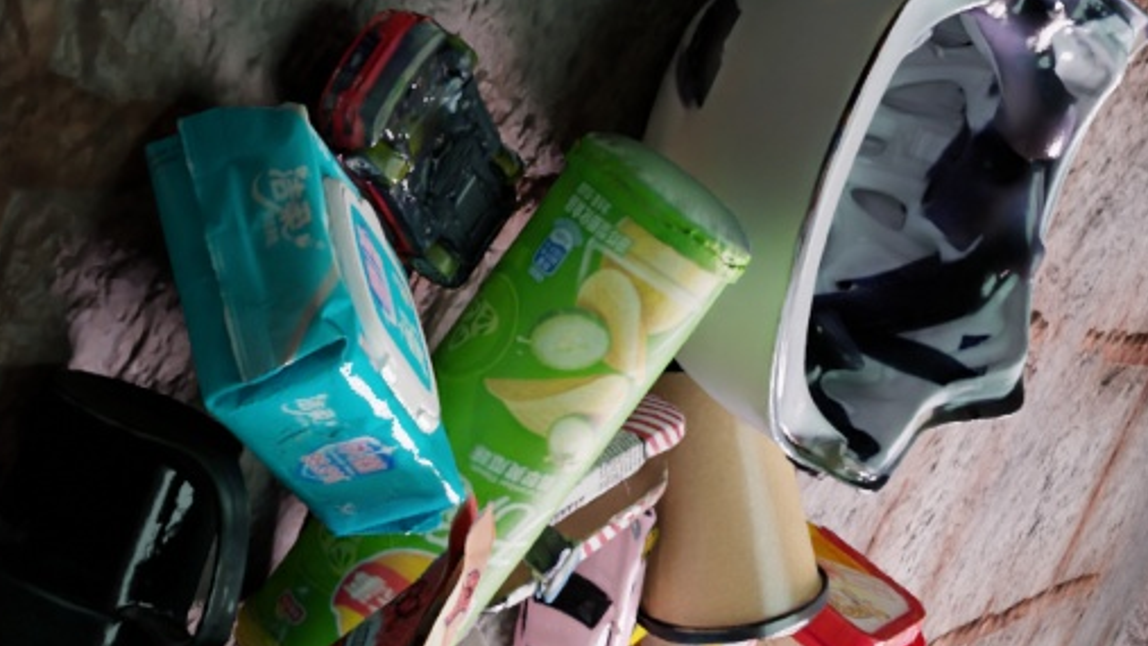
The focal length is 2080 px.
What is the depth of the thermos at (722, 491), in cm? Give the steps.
Opposite edges: (686, 373), (686, 643)
Real size across the line of sight ≈ 12.4 cm
Size in pixels = 643 - 373 = 270 px
Distance = focal length · real size / size in pixels = 2080 · 12.4 / 270 = 95.5 cm
